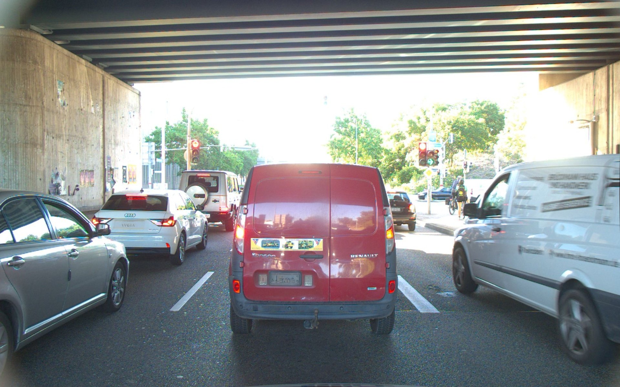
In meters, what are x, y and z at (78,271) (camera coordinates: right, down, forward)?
(-2.33, 0.76, 5.12)

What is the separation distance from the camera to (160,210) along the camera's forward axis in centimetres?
978

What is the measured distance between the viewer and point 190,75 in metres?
18.4

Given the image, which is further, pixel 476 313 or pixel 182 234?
pixel 182 234

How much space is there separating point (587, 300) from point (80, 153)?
13419 mm

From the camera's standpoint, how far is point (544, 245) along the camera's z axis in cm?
551

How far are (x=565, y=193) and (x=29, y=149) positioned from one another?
37.8ft

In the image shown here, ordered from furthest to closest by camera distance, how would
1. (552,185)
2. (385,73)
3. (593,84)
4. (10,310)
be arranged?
(385,73), (593,84), (552,185), (10,310)

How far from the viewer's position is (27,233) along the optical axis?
4.56 meters

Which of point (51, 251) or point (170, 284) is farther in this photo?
point (170, 284)

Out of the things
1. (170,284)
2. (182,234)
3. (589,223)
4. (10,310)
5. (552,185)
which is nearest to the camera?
(10,310)

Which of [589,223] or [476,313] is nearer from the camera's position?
[589,223]

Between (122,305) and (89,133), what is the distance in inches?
401

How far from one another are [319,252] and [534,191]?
2676 millimetres

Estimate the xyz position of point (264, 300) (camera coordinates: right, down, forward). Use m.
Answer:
(-0.49, 1.00, 5.00)

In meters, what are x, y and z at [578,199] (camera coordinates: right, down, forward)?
(2.54, 0.08, 5.02)

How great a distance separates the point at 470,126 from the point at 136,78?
57615 mm

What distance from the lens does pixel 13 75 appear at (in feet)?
39.2

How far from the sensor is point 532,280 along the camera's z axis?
19.0 ft

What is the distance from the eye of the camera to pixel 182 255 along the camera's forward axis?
1012 cm

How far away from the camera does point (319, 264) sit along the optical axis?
199 inches

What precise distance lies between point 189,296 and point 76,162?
8799 mm

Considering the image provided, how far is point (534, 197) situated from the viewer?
5.96 meters
